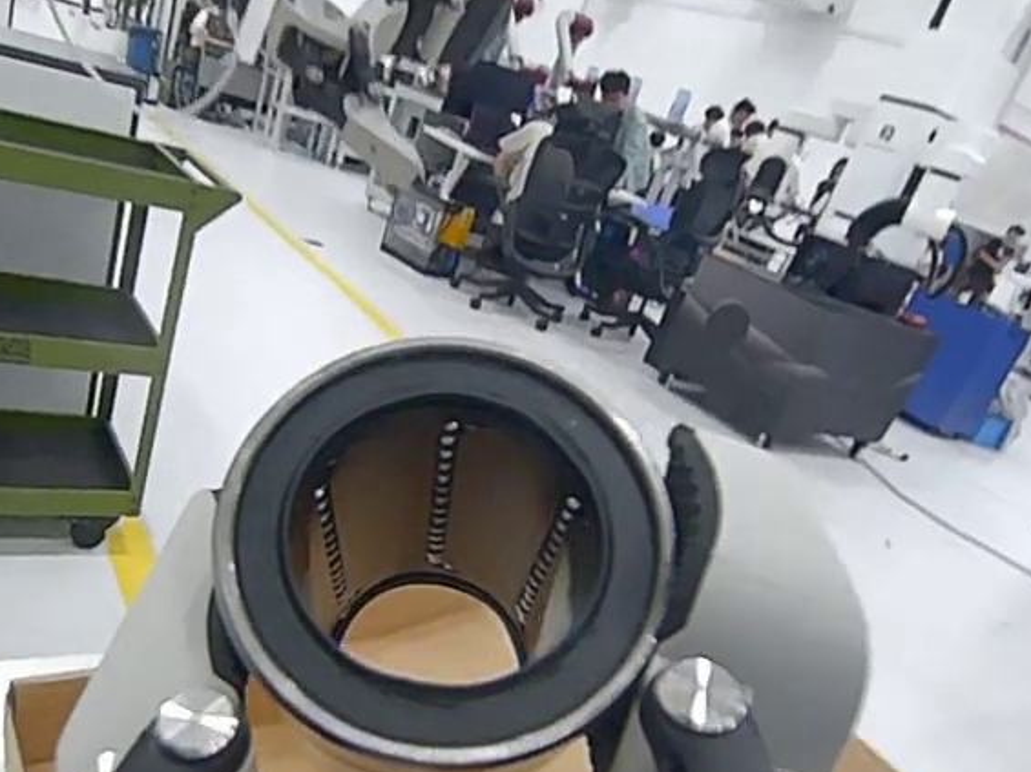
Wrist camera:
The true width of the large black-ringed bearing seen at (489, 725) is 5 centimetres.
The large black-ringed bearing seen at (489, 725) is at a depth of 9 centimetres.
